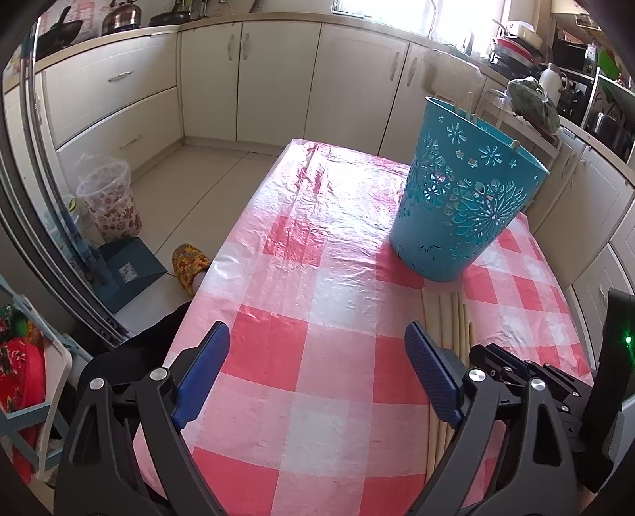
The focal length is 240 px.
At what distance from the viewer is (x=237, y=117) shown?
1.067 m

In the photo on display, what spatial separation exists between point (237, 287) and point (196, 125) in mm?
1357

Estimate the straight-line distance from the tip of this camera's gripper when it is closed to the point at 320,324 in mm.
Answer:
58

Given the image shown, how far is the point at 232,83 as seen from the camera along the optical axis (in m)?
0.920

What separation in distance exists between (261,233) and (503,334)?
28.4 centimetres

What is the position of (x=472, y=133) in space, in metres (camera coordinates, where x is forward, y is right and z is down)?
(0.127, 0.109, -0.086)

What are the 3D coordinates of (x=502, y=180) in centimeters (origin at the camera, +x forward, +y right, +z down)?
(13.3, 13.6, -5.7)

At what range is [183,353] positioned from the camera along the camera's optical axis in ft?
0.273

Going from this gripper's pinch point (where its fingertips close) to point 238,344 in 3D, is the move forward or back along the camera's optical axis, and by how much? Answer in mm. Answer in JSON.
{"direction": "forward", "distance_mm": 31}

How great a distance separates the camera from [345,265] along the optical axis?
0.231 metres

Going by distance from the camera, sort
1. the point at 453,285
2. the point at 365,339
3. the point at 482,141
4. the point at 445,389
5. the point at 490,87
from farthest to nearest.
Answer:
the point at 490,87 → the point at 453,285 → the point at 365,339 → the point at 482,141 → the point at 445,389

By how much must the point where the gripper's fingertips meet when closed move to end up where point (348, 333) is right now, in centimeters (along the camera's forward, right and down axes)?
(5.4, 2.6, 2.5)

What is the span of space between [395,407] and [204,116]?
1444 mm

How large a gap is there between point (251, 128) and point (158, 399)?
1301 mm

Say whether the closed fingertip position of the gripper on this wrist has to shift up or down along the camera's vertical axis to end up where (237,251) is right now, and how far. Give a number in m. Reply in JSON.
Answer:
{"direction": "up", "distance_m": 0.041}

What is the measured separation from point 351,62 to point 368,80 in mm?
109

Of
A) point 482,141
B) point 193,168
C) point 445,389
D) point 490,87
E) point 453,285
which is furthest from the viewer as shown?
point 193,168

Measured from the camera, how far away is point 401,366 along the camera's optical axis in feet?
0.560

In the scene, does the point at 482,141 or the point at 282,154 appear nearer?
the point at 482,141

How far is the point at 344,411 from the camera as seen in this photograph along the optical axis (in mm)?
142

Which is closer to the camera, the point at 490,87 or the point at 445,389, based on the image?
the point at 445,389

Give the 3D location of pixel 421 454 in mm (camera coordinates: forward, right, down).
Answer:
(120, 76, 141)

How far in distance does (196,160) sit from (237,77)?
0.488 m

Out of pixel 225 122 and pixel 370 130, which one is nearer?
pixel 370 130

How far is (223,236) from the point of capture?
82.7 centimetres

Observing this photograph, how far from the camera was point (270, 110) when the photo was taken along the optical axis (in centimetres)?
101.9

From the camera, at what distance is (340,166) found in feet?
1.167
